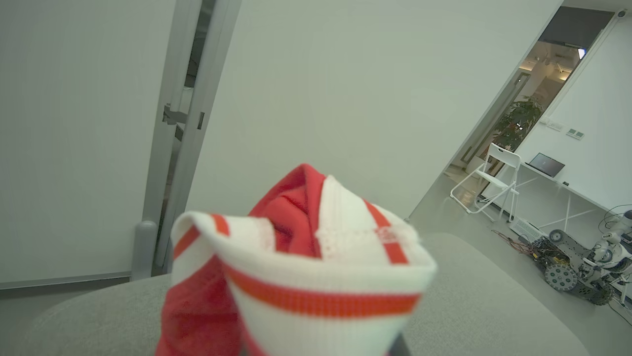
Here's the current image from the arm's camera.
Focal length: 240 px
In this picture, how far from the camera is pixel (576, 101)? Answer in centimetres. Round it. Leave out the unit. 257
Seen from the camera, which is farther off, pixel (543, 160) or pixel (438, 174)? pixel (543, 160)
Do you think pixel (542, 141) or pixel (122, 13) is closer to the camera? pixel (122, 13)
